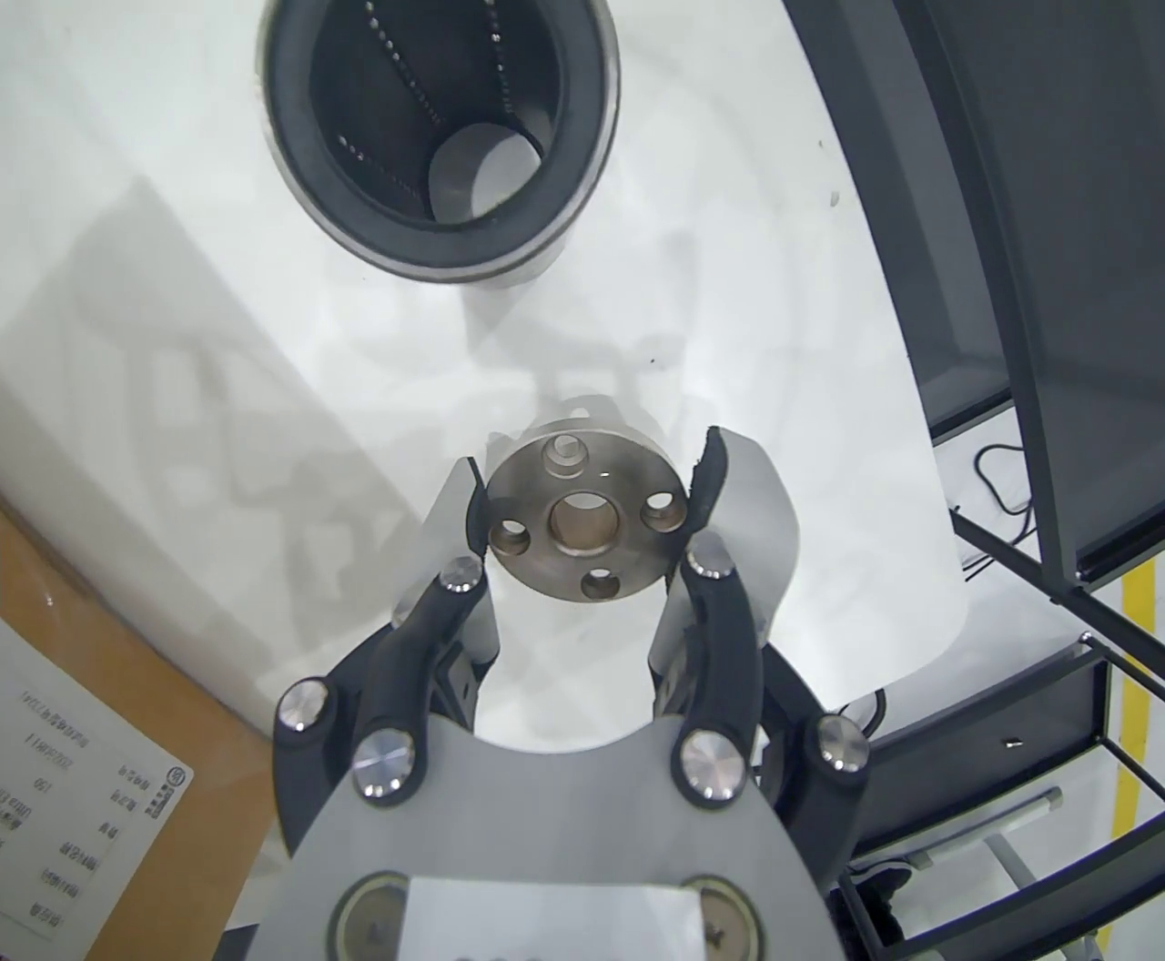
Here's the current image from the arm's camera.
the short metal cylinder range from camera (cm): 11.1
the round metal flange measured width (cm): 5.1
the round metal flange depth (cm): 12.0
